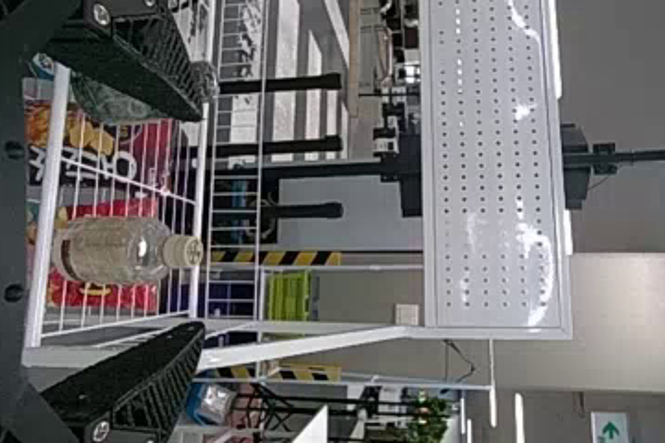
**Question:** Hey, how wide's the bottle? (Unit: cm) Tell me briefly.
**Answer:** Somewhere near 5.8 centimeters.

**Question:** How long is the bottle in reality? (Unit: cm) Tell me briefly.
**Answer:** Best guess, 13.4 centimeters.

**Question:** From the camera, how far is the bottle? (Unit: cm) Tell me briefly.
**Answer:** Roughly 35.0 centimeters from the viewpoint.

